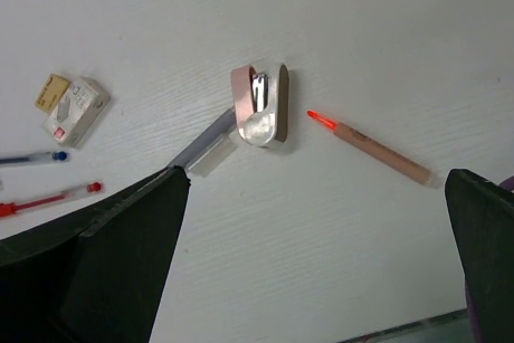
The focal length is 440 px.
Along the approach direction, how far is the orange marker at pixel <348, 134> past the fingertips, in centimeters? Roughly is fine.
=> 12 centimeters
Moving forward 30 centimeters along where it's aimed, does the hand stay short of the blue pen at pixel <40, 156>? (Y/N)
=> N
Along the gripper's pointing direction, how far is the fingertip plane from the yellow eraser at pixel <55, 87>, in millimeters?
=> 185 millimeters
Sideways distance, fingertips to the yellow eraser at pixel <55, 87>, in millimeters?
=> 227 millimeters left
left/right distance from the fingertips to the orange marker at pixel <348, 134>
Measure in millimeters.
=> 24 millimeters right
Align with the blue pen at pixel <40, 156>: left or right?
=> left
